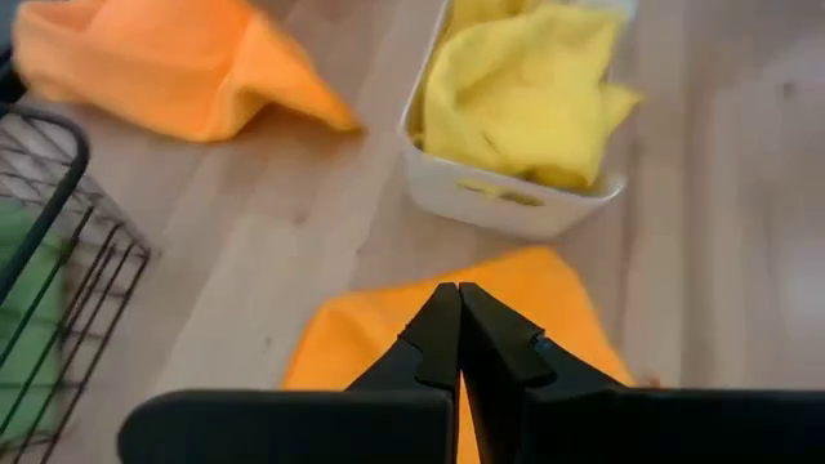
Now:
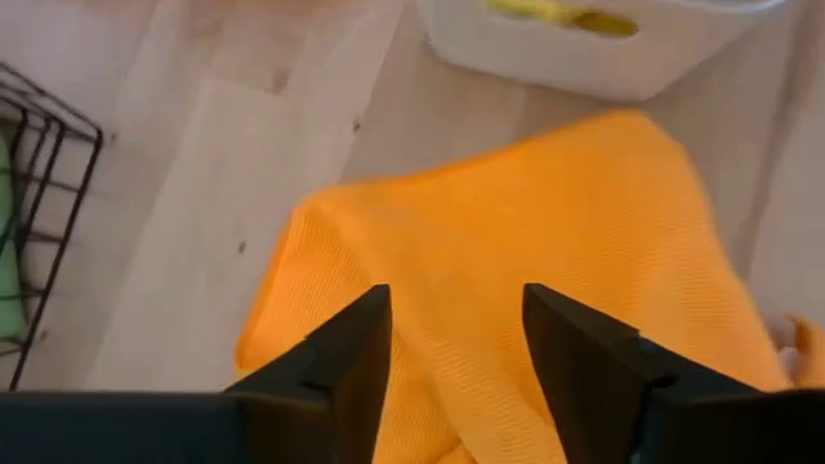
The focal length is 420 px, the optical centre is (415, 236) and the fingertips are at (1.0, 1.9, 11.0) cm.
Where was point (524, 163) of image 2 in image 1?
[479, 278]
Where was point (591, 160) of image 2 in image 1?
[521, 277]
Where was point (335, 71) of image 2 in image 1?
[343, 213]
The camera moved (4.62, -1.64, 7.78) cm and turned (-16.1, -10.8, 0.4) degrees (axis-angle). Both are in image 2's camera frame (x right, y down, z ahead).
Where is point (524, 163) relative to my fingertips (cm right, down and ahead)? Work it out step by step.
Match in image 1: (479, 278)
Lens distortion: small
Corrected for the turn = (479, 278) rotated by (16.1, 10.8, -0.4) degrees = (565, 157)
Parallax in x = 565 - 524 = 41 px
Pixels from centre = 565 - 415 = 150 px
Depth = (focal length * move right - pixels from centre * move ahead) / parallax = (420 * 4.62 - 150 * 7.78) / 41 = (1940.4 - 1167) / 41 = 773.4 / 41 = 18.9 cm
Right of the camera = (x - centre x) * depth / focal length = (524 - 415) * 18.9 / 420 = 4.9 cm
Down from the camera = (y - centre y) * depth / focal length = (163 - 236) * 18.9 / 420 = -3.3 cm
Offset = (right, down, depth) - fingertips = (4.9, -3.3, 18.9) - (1.0, 1.9, 11.0) = (3.9, -5.2, 7.9) cm
Between the fingers? no
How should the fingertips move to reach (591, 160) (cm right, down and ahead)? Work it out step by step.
Match in image 1: (521, 277)
Lens distortion: small
Corrected for the turn = (521, 277) rotated by (16.1, 10.8, -0.4) degrees = (613, 155)
Parallax in x = 613 - 591 = 22 px
Pixels from centre = 613 - 415 = 198 px
Depth = (focal length * move right - pixels from centre * move ahead) / parallax = (420 * 4.62 - 198 * 7.78) / 22 = (1940.4 - 1540.44) / 22 = 399.96 / 22 = 18.2 cm
Right of the camera = (x - centre x) * depth / focal length = (591 - 415) * 18.2 / 420 = 7.6 cm
Down from the camera = (y - centre y) * depth / focal length = (160 - 236) * 18.2 / 420 = -3.3 cm
Offset = (right, down, depth) - fingertips = (7.6, -3.3, 18.2) - (1.0, 1.9, 11.0) = (6.6, -5.2, 7.2) cm
Between the fingers? no
